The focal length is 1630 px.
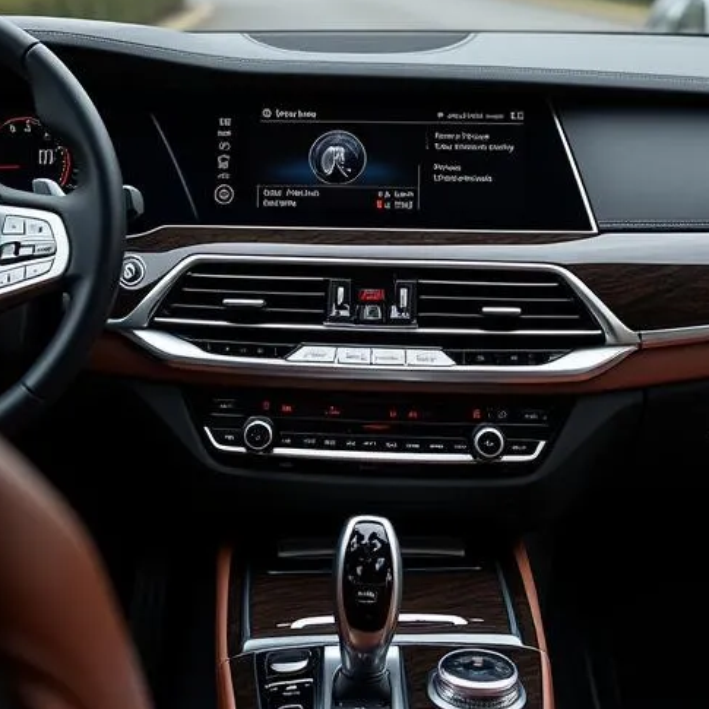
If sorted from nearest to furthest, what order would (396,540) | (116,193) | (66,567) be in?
1. (66,567)
2. (116,193)
3. (396,540)

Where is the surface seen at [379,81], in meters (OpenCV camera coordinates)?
(0.05, -0.49, 2.92)

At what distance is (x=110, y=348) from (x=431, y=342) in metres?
0.58

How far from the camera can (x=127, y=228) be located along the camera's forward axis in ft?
9.64

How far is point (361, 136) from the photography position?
9.72ft

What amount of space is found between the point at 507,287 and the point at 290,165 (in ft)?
1.50

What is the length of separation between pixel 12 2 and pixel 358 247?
2145mm

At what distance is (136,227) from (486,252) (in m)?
0.63

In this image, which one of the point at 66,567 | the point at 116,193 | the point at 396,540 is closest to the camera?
the point at 66,567

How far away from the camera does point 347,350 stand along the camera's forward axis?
2881mm

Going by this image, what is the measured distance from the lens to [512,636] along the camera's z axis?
277cm

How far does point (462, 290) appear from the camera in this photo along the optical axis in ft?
9.41

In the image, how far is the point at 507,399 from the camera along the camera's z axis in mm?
2919

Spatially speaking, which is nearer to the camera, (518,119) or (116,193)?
(116,193)

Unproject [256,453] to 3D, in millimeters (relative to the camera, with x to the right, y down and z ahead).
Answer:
(-178, 179, 2975)

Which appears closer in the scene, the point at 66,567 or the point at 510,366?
the point at 66,567

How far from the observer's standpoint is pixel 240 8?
371 cm

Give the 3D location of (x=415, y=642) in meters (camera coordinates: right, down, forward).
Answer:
(0.10, 0.47, 2.73)

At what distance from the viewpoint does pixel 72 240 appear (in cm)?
209

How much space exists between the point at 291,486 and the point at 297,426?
0.38 ft

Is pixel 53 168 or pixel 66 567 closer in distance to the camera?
pixel 66 567

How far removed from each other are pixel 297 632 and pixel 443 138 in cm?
92

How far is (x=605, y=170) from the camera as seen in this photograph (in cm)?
295
